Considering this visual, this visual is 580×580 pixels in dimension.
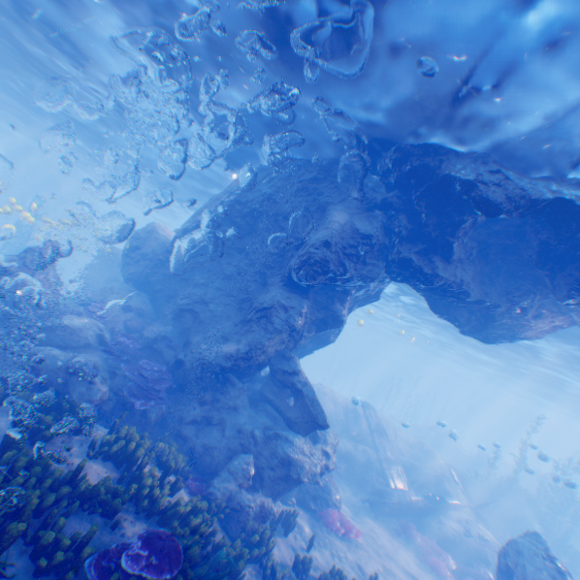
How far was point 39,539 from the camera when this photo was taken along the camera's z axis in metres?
4.90

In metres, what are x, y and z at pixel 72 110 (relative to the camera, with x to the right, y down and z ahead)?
(-13.23, -10.92, 18.89)

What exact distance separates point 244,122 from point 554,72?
364 inches

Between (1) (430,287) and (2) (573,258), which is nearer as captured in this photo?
(2) (573,258)

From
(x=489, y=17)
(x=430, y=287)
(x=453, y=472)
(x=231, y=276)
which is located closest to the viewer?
(x=489, y=17)

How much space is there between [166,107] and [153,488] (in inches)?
557

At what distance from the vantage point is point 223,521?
872cm

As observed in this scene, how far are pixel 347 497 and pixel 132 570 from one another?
605 inches

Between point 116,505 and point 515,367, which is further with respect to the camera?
point 515,367

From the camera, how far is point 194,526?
297 inches

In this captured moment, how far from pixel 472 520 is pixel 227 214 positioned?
22156mm

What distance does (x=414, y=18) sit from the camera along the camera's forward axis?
6007mm

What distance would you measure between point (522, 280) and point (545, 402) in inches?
1918

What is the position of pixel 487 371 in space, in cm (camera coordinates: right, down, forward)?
(2734, 1137, 4313)

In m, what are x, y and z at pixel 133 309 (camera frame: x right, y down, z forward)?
(-7.62, 0.97, 15.00)

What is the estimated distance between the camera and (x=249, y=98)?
10.4 m

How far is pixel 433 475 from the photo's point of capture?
20.7 metres

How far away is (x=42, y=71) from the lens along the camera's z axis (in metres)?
15.6

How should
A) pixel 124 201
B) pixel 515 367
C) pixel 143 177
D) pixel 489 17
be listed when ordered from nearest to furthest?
1. pixel 489 17
2. pixel 143 177
3. pixel 515 367
4. pixel 124 201

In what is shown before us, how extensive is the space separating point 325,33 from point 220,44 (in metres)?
3.37

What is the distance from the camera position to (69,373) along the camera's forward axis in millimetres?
9325

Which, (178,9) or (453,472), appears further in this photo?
(453,472)

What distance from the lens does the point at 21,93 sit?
2016 centimetres
